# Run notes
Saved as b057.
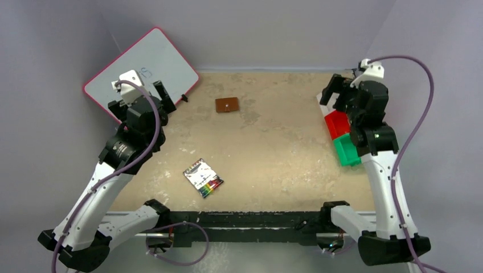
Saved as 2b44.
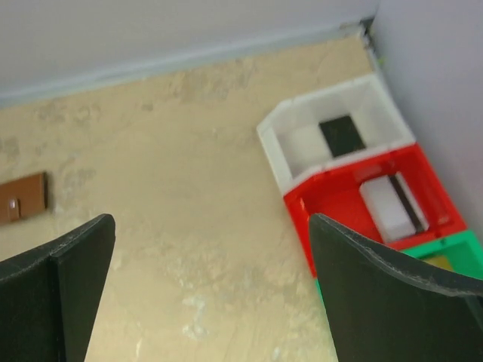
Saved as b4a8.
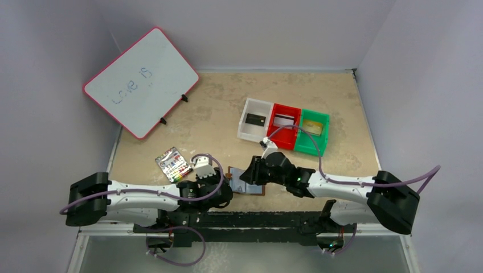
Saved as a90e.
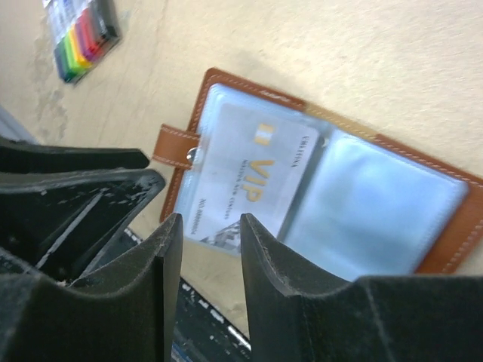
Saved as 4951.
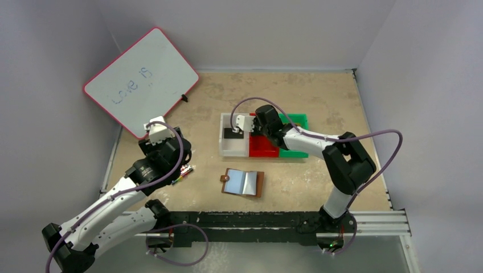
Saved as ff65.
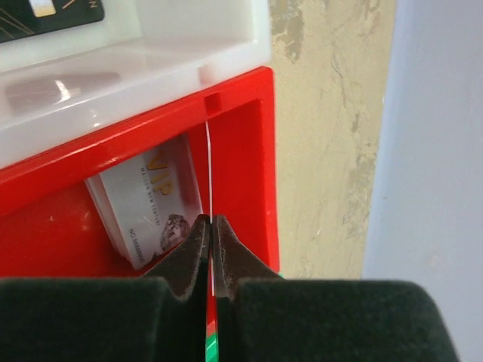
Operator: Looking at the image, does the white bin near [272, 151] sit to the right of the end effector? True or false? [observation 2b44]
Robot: true
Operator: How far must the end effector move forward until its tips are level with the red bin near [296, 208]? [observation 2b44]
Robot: About 17.5 centimetres.
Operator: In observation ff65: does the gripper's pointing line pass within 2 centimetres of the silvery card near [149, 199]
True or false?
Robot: false
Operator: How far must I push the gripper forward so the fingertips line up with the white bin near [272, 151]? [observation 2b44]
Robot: 26.5 centimetres forward.
